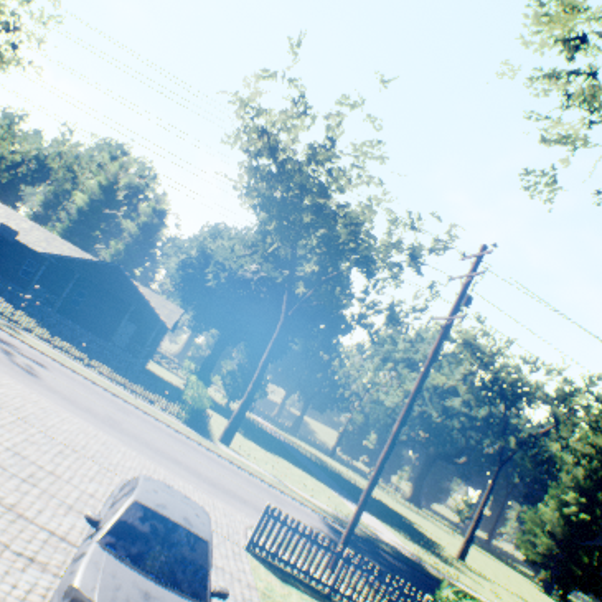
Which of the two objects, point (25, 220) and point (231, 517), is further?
point (25, 220)

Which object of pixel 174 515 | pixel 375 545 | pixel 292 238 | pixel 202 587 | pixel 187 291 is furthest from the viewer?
pixel 187 291

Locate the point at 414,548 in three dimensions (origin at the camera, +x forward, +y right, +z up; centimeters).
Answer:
(3647, 702, -1571)

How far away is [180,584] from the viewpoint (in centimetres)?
702

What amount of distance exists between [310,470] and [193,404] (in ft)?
67.9

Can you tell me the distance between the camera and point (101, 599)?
5985 millimetres

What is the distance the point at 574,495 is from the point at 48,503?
73185 millimetres

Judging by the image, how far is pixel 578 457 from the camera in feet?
147

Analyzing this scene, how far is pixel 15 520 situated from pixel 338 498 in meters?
33.0

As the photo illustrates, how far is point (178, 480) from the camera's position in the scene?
1712 centimetres

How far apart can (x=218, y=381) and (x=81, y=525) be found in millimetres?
58548

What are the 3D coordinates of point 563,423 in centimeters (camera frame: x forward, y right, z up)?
(4703, 2124, -976)

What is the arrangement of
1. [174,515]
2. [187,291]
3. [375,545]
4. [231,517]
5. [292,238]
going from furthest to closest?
1. [187,291]
2. [292,238]
3. [375,545]
4. [231,517]
5. [174,515]

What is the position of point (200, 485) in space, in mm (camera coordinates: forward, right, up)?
(18254, -3530, -6177)

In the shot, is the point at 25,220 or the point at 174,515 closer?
the point at 174,515

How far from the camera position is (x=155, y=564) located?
7.02 meters

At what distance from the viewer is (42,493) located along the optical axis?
10.1 m

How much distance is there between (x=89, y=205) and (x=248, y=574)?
240ft

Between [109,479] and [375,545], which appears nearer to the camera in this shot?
[109,479]

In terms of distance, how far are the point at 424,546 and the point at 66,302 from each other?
3413 centimetres

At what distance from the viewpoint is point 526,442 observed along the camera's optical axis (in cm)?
4583

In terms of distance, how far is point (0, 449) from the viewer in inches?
430

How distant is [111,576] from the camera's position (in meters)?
6.37
